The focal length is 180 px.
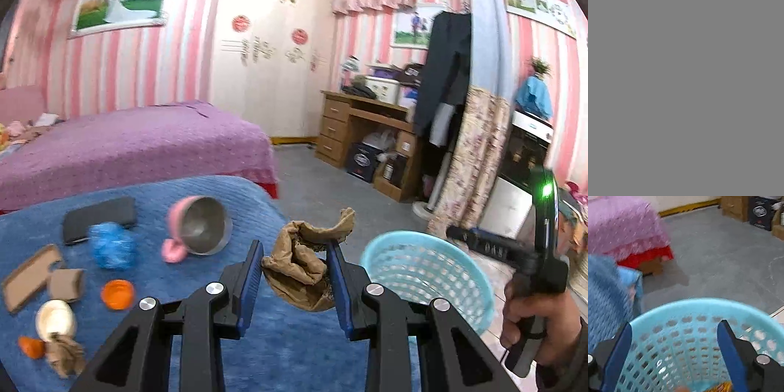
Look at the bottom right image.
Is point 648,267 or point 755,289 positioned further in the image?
point 648,267

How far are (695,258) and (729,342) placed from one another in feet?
4.196

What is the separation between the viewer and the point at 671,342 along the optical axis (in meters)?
0.289

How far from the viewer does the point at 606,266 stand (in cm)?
46.6

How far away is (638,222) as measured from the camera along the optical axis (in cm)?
93.0

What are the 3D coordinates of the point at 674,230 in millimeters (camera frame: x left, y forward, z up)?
(119, 1883, 679)

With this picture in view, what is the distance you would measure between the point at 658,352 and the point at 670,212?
2.363 meters

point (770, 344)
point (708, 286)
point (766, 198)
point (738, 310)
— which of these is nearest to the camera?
point (770, 344)

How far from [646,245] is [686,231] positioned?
0.890m

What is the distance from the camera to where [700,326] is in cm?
28.3

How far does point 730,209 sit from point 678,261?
3.559ft

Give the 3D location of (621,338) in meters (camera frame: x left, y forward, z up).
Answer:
(0.035, 0.095, -0.025)

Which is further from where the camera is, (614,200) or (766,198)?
(766,198)

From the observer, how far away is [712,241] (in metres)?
1.551

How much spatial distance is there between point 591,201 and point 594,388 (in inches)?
86.97

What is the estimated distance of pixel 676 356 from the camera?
1.017 ft

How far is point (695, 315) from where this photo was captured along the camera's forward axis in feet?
0.898

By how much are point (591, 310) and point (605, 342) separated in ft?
0.825

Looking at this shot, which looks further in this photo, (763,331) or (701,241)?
(701,241)

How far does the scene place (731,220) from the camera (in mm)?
1913

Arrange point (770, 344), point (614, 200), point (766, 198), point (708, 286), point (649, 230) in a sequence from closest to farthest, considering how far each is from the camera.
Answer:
point (770, 344) < point (649, 230) < point (708, 286) < point (614, 200) < point (766, 198)

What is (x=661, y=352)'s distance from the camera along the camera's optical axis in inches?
11.33

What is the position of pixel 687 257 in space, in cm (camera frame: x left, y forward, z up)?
(-1.1, 137.9, 27.2)
